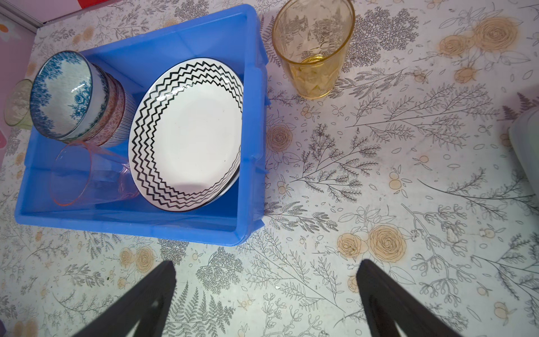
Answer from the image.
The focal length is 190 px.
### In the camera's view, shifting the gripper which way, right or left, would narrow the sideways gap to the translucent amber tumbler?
right

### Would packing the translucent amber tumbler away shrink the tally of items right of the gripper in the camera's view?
yes

